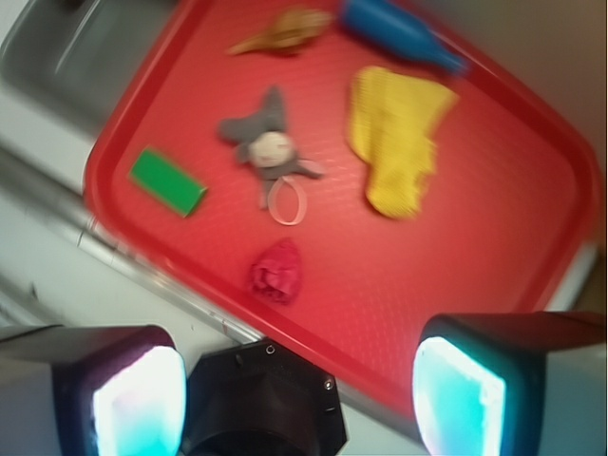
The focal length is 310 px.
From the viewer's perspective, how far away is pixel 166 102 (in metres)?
0.282

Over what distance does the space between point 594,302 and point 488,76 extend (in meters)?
0.264

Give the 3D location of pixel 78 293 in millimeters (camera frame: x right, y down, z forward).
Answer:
(-206, 59, 296)

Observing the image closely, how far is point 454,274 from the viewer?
11.95 inches

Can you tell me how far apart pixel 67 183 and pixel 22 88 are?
112mm

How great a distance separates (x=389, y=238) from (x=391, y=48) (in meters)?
0.175

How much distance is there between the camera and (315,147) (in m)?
0.289

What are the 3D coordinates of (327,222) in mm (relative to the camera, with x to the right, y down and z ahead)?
(36, -9, 294)

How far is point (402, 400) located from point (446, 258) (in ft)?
0.476

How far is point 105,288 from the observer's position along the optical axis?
296mm

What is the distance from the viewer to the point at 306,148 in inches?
11.37

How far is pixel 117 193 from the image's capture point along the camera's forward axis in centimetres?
28.4

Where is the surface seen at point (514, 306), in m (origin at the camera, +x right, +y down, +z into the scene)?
(0.233, 0.076, 0.309)

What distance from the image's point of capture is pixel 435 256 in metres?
0.301

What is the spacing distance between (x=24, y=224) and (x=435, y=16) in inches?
17.52

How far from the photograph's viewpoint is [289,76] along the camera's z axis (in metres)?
0.285

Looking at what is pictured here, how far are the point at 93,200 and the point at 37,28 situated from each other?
0.195m

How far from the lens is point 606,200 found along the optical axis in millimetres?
293
